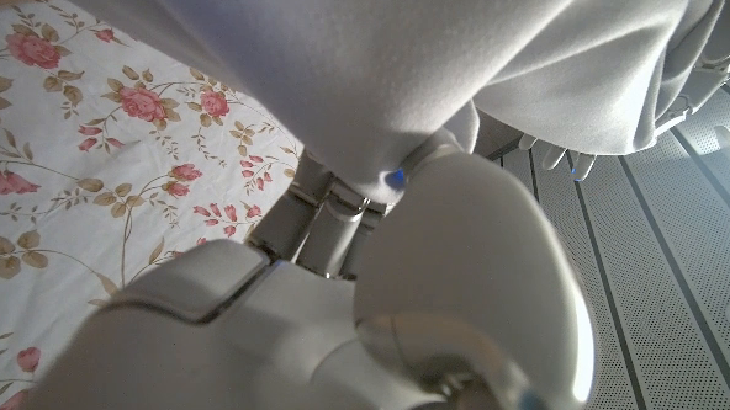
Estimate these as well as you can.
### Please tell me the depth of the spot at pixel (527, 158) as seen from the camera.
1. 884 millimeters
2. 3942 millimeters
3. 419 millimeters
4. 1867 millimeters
4. 1867 millimeters

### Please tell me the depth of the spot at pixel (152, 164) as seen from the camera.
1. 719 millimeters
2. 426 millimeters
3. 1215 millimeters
2. 426 millimeters

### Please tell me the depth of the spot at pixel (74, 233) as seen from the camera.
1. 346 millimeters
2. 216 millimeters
1. 346 millimeters

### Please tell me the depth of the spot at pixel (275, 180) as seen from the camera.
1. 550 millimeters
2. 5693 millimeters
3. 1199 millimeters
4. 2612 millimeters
1. 550 millimeters

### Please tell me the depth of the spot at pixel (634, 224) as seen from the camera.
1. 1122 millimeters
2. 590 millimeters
1. 1122 millimeters

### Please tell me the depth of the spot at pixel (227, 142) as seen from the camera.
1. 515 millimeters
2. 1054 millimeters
1. 515 millimeters

